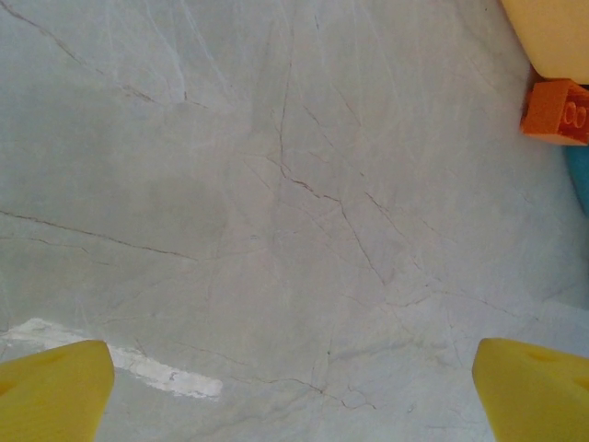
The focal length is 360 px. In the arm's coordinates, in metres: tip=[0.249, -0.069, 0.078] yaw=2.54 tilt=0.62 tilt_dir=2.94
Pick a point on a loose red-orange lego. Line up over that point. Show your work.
Loose red-orange lego: pixel (557, 110)
Spot straight below the gripper: (205, 281)
Error right in the image ~ 0.211 m
Error up in the image ~ 0.071 m
Image right, in the arm's axes = (cos(yaw), sin(yaw)) = (cos(2.54), sin(2.54)) = (-0.824, 0.566)
Image up, in the arm's axes = (-sin(yaw), cos(yaw)) = (-0.566, -0.824)
Move = error right * image right + error up * image up = 0.211 * (-0.824, 0.566) + 0.071 * (-0.566, -0.824) = (-0.214, 0.061) m
Goal = tip + move = (0.249, -0.069) + (-0.214, 0.061) = (0.035, -0.008) m
Distance to move = sqrt((-0.214)**2 + 0.061**2) = 0.223 m
Lined up before moving (within 0.02 m)? 0.223 >= 0.02, so no
